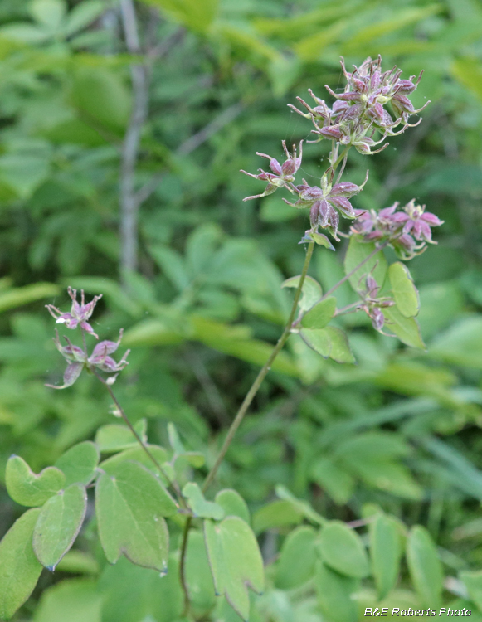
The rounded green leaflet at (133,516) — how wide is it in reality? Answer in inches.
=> 0.9 in
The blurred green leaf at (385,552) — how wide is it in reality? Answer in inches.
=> 0.5 in
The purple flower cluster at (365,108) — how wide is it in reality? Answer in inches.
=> 1.2 in
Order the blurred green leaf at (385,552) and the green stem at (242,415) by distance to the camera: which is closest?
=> the green stem
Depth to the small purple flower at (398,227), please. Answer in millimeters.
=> 232 mm
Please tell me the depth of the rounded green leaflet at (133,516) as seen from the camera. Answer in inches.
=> 8.5 in
